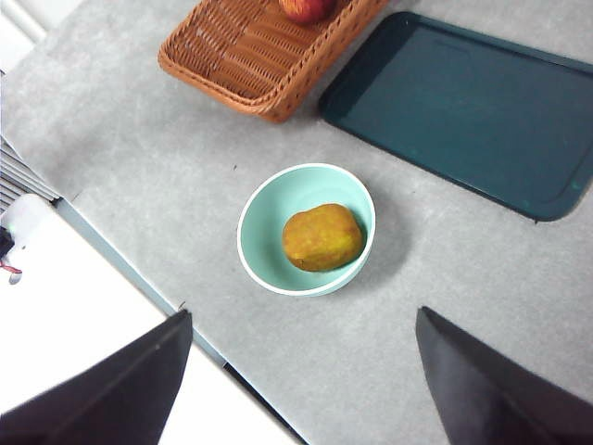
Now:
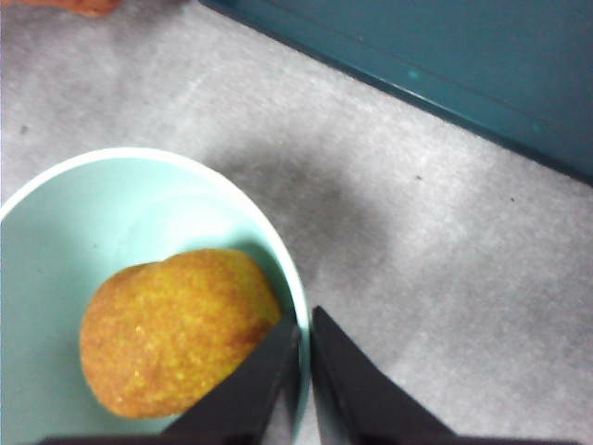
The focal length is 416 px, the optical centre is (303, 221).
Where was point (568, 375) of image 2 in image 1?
[470, 267]
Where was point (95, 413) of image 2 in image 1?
[270, 268]
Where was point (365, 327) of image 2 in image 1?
[386, 249]
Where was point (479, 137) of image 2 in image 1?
[439, 177]
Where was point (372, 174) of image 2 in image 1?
[394, 190]
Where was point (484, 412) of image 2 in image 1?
[435, 281]
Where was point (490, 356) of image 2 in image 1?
[439, 260]
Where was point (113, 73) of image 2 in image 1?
[282, 146]
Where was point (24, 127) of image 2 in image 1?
[235, 166]
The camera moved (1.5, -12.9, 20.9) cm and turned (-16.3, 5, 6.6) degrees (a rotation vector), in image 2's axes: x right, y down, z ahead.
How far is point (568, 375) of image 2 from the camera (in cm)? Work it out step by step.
Match in image 1: (470, 267)
Lens distortion: small
Without the rotation = (470, 267) rotated by (16.3, -5, -6.6) degrees = (429, 131)
Disparity in y = 131 - 375 = -244 px
Pixels from centre = 131 - 221 = -90 px
Depth = (focal length * move down - pixels from centre * move ahead) / disparity = (416 * (-12.9) - (-90) * 20.9) / (-244) = (-5366.4 - (-1881)) / (-244) = -3485.4 / (-244) = 14.3 cm
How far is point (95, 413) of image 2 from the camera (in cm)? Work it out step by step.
Match in image 1: (270, 268)
Lens distortion: small
Without the rotation = (270, 268) rotated by (16.3, -5, -6.6) degrees = (231, 155)
Disparity in y = 155 - 413 = -258 px
Pixels from centre = 155 - 221 = -66 px
Depth = (focal length * move down - pixels from centre * move ahead) / disparity = (416 * (-12.9) - (-66) * 20.9) / (-258) = (-5366.4 - (-1379.4)) / (-258) = -3987 / (-258) = 15.5 cm
